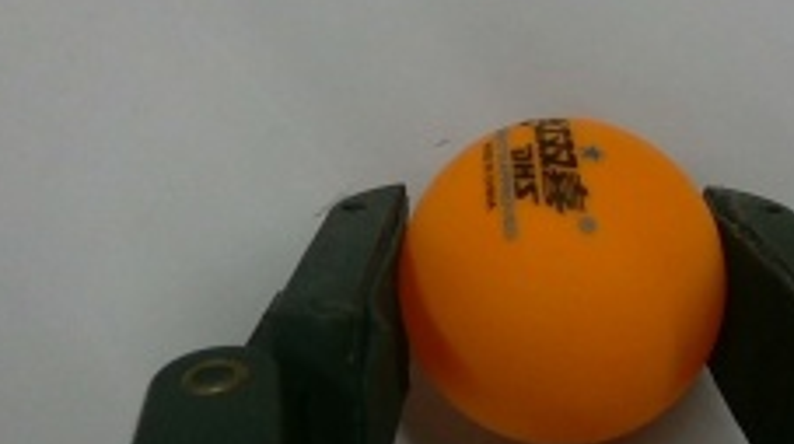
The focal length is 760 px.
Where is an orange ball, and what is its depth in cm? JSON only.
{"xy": [561, 263], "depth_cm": 6.4}
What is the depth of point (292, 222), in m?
0.12
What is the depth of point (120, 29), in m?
0.12
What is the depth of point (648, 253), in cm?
6.7
